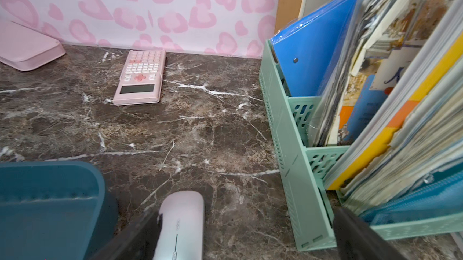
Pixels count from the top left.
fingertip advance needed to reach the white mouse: 2.2 inches
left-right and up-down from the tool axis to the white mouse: Left by 2.9 inches, down by 4.9 inches
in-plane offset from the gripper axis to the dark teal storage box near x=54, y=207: Left by 9.7 inches, down by 4.4 inches
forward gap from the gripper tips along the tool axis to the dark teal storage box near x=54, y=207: 3.7 inches
